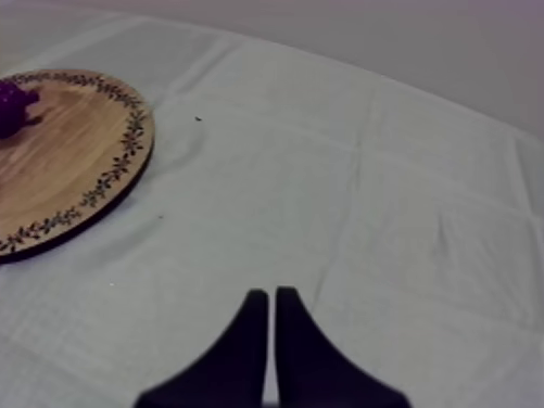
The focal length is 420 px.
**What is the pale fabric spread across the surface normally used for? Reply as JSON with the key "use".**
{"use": "covering and protecting a table"}

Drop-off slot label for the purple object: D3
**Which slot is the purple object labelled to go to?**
The purple object is labelled to go to slot D3.

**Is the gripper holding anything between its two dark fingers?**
No, there is nothing held between the gripper's fingers.

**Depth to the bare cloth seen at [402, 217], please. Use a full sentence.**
In this image, the depth of the bare cloth seen at [402, 217] is roughly 38cm.

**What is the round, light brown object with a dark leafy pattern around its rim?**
It is a round wooden board with a decorative leaf border.

